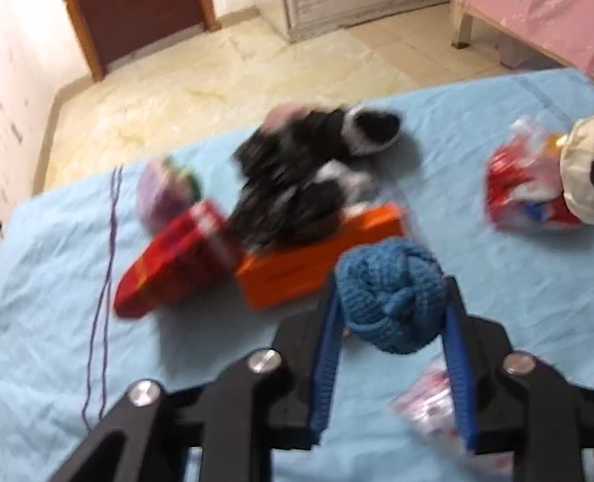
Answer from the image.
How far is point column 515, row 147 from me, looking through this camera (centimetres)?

approx. 21.0 cm

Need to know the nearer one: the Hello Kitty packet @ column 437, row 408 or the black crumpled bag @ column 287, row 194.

the Hello Kitty packet

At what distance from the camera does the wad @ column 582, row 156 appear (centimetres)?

approx. 12.1 cm

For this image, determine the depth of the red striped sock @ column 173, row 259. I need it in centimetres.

approx. 19.5 cm

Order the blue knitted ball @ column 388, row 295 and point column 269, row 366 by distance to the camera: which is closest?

point column 269, row 366

